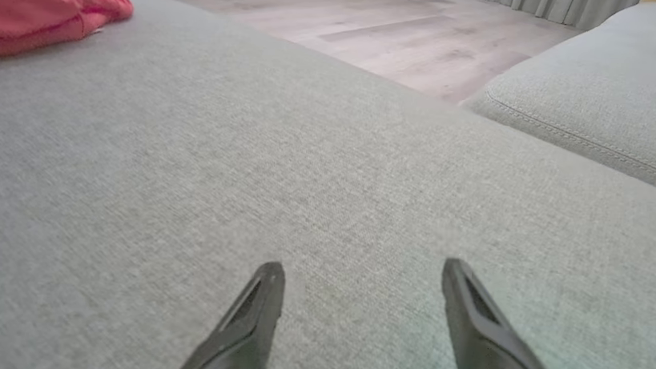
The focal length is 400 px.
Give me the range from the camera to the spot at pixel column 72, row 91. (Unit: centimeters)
22.2 cm
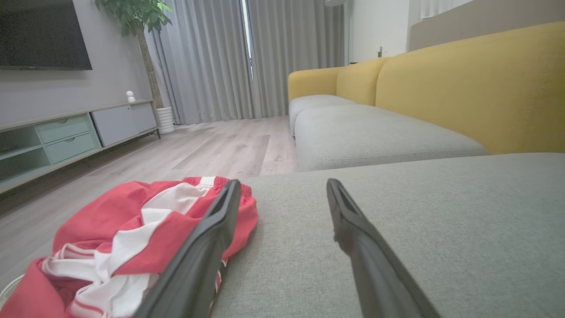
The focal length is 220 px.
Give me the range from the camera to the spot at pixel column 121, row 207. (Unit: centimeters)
26.0 cm
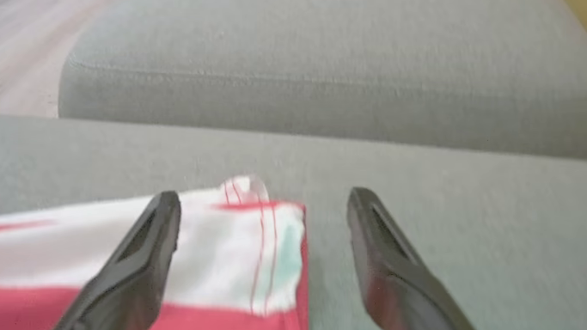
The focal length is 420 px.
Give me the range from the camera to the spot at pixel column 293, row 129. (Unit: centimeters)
38.5 cm
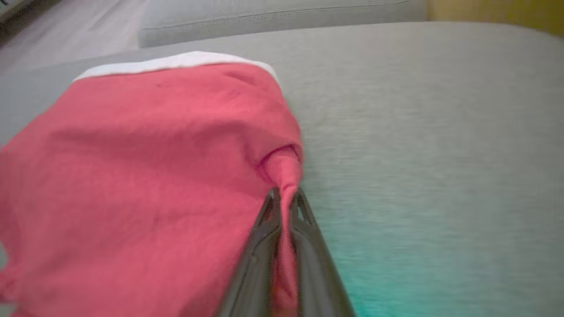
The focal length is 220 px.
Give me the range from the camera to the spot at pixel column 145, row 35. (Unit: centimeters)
40.8 cm
